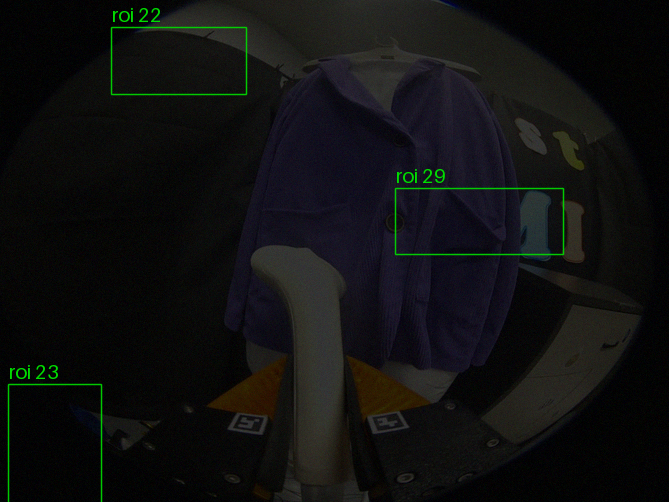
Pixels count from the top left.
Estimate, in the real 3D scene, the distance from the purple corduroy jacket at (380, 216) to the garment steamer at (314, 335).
17.1 cm

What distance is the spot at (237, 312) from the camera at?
32.2 cm

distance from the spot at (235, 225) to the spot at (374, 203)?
66.0 cm

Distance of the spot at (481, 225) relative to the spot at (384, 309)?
15.4 cm

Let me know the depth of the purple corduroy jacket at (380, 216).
24.7 cm

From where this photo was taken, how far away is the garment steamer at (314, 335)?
12.3 cm

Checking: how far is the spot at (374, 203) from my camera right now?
25.8 cm

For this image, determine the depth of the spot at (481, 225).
21.9 cm

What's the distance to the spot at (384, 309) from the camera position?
22.7 cm

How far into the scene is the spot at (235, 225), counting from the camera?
77.7 cm

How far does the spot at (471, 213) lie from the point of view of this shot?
22.0 cm

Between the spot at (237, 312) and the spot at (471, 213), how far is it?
35.7 cm

